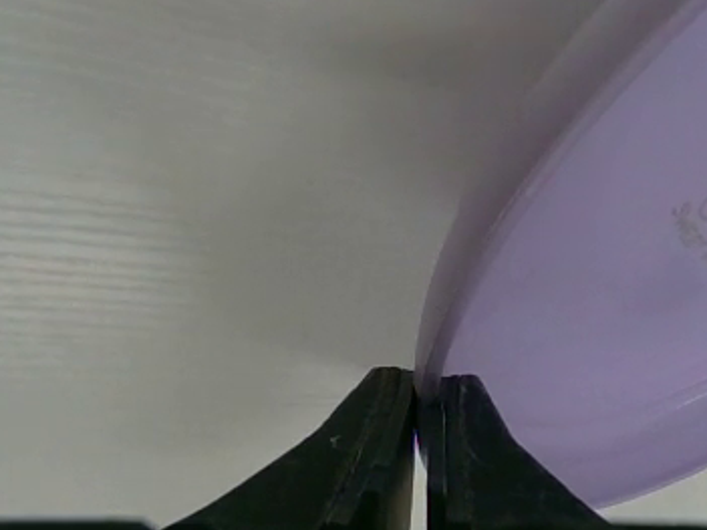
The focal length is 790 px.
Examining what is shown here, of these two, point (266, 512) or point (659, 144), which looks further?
point (659, 144)

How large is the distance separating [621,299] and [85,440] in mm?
160

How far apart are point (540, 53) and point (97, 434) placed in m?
0.17

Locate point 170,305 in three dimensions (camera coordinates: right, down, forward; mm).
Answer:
(-50, 11, 224)

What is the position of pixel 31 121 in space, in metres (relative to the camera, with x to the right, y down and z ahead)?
(-0.074, -0.033, 0.194)

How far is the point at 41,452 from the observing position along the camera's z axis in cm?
23.6

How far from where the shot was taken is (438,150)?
0.22m

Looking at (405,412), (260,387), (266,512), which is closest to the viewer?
(266,512)

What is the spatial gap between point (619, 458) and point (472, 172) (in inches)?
3.49

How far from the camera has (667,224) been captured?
0.494 ft

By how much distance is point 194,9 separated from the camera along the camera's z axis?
7.49 inches

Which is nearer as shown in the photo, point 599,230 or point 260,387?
point 599,230

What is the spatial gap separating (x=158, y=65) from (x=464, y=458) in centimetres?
13.6

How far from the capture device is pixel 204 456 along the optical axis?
25.0cm

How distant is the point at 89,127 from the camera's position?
0.20 metres

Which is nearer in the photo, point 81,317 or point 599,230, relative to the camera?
point 599,230

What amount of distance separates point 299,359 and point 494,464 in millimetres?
153

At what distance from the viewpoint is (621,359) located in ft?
0.58

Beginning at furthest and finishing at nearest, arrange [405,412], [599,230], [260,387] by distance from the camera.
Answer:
[260,387]
[599,230]
[405,412]

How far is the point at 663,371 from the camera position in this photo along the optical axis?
18.6 centimetres

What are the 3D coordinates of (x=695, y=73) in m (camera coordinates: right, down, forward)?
(0.057, -0.032, 0.126)

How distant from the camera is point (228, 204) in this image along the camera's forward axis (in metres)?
0.21

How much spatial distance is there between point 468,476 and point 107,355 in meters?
0.16
